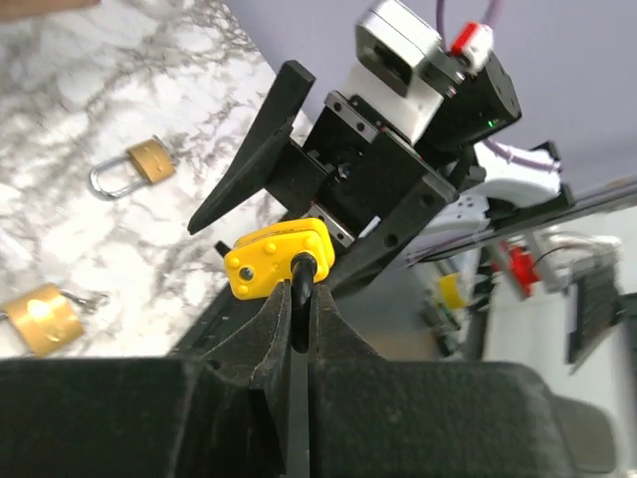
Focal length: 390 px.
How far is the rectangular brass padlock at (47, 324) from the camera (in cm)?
40.2
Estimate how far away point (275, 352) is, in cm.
8.3
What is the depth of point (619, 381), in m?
2.140
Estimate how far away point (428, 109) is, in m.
0.235
